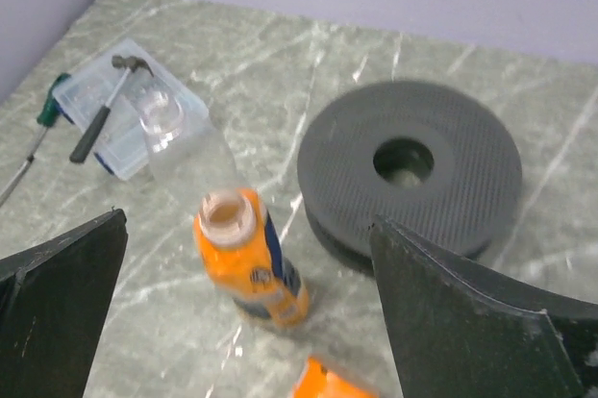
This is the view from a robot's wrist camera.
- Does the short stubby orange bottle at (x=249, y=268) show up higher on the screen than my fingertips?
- no
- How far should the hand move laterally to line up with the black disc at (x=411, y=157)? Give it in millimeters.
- 155 millimeters to the right
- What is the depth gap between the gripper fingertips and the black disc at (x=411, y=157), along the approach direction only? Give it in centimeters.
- about 19.8 centimeters
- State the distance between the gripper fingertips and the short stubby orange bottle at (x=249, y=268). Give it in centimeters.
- about 10.6 centimeters
